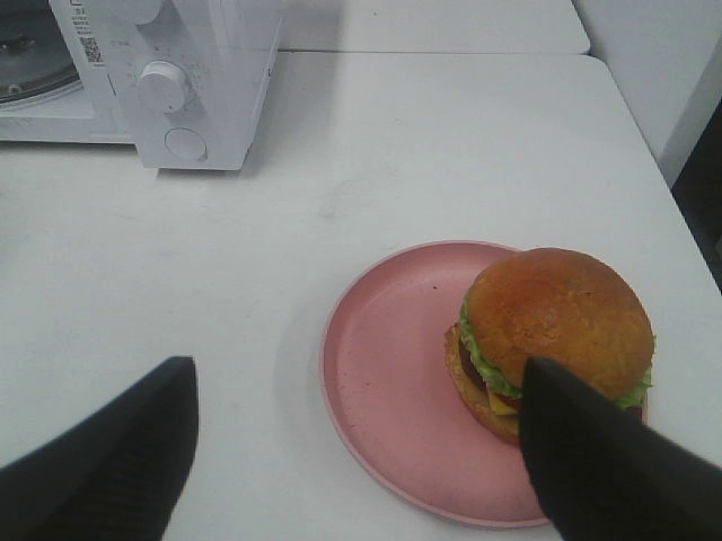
Treating the image as a 2D array with row 0 at the bottom, is the burger in a higher-numbered row than the round button at (184, 143)?

no

To carry something from the round button at (184, 143) over to the burger, which direction in the camera image does the arm travel, right or left?

right

Of left or right, which half of the picture lacks the burger?

left

